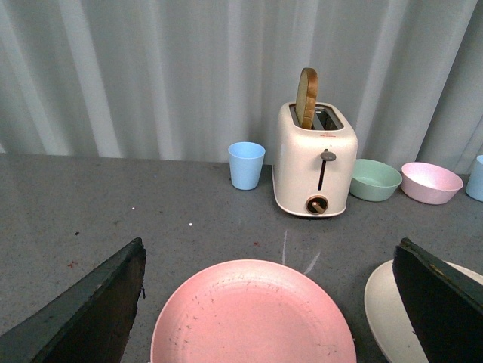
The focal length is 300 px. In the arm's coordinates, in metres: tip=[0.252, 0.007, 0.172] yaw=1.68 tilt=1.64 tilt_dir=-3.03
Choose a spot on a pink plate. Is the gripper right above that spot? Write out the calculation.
Pink plate: at (253, 314)
Going straight down, the gripper lands: below the picture
Gap right in the picture ≈ 0.015 m
Gap up in the picture ≈ 0.201 m
Picture right, in the arm's axes = (cos(yaw), sin(yaw)) = (cos(1.68), sin(1.68)) = (-0.109, 0.994)
Picture up, in the arm's axes = (-sin(yaw), cos(yaw)) = (-0.994, -0.109)
Move = gap right × picture right + gap up × picture up = 0.015 × (-0.109, 0.994) + 0.201 × (-0.994, -0.109) = (-0.201, -0.007) m
Goal = tip + move = (0.252, 0.007) + (-0.201, -0.007) = (0.051, 0.000) m
Length of the move = √((-0.201)² + (-0.007)²) = 0.201 m
Lined up (within 0.02 m)? 0.201 ≥ 0.02, so no
